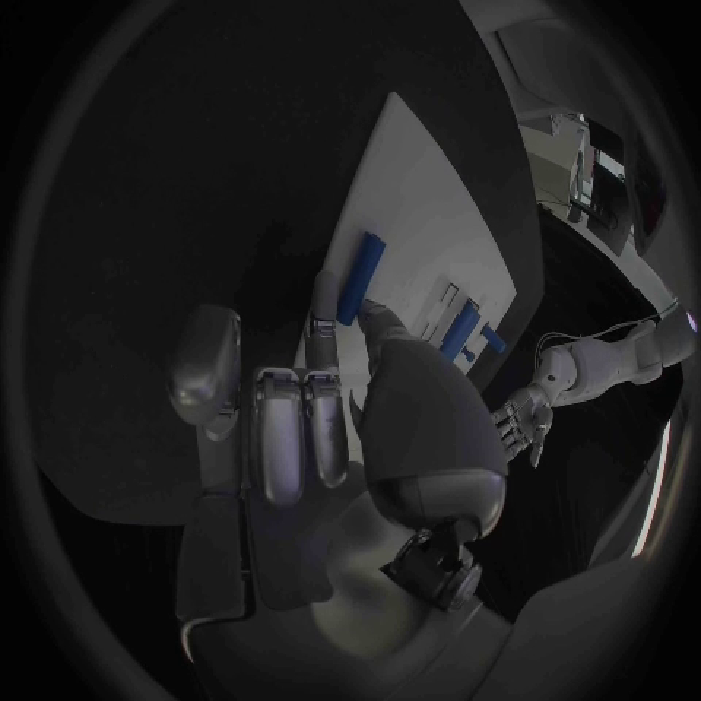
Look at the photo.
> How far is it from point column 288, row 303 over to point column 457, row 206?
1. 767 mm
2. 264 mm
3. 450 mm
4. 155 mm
4
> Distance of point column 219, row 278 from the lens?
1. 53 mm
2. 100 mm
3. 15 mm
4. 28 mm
2
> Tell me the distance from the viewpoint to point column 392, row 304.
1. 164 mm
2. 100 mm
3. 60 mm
1
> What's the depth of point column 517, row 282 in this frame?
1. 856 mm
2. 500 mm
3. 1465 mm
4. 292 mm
4
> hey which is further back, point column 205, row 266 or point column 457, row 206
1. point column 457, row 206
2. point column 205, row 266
1
